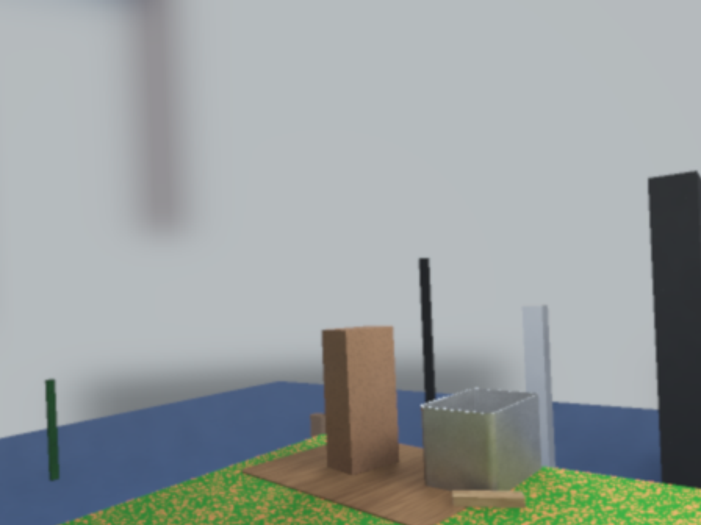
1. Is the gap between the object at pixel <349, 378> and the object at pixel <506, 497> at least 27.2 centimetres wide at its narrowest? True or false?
false
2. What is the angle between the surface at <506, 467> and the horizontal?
90 degrees
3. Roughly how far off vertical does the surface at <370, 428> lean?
0 degrees
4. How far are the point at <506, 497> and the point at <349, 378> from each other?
29.8 centimetres
